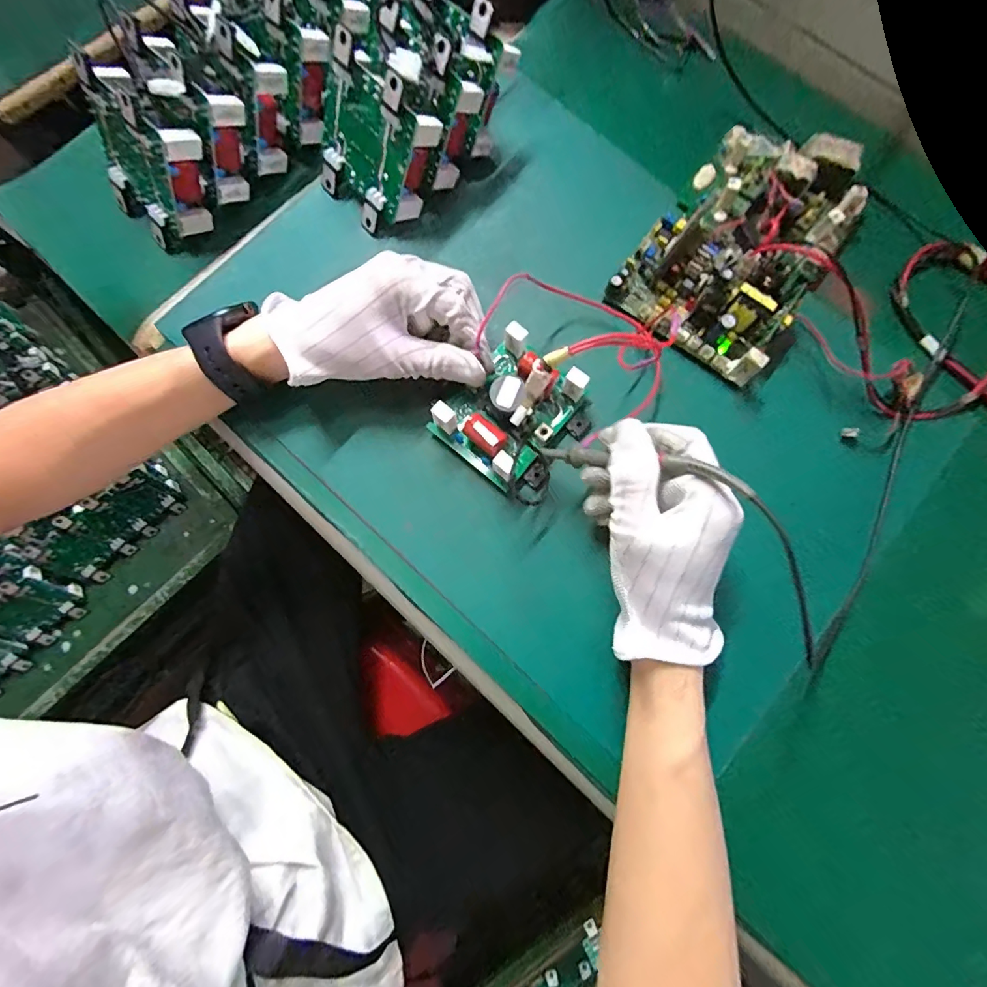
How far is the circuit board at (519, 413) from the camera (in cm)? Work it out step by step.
Edges: (580, 369), (493, 486)
True size ≈ 9.7 cm
Size in pixels = sqrt((580 - 493)^2 + (486 - 369)^2) = 146 px
Focal length ≈ 460 px
Depth = focal length * true size / size in pixels = 460 * 9.7 / 146 = 30.6 cm
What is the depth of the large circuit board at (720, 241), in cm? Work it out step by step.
Edges: (825, 132), (679, 351)
True size ≈ 19.3 cm
Size in pixels = sqrt((825 - 679)^2 + (351 - 132)^2) = 263 px
Depth = focal length * true size / size in pixels = 460 * 19.3 / 263 = 33.8 cm
